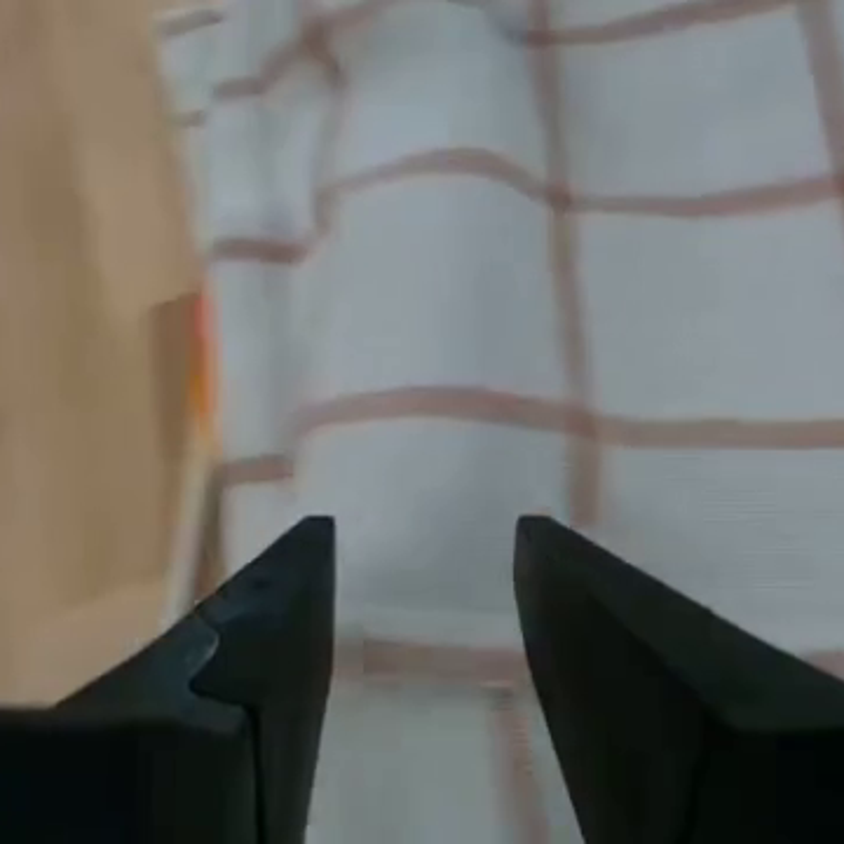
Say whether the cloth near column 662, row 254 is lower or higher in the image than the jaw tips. Higher
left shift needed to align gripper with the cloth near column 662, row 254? Nope
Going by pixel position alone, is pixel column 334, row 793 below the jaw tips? Yep
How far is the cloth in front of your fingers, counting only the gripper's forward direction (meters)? 0.085
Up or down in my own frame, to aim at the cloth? up
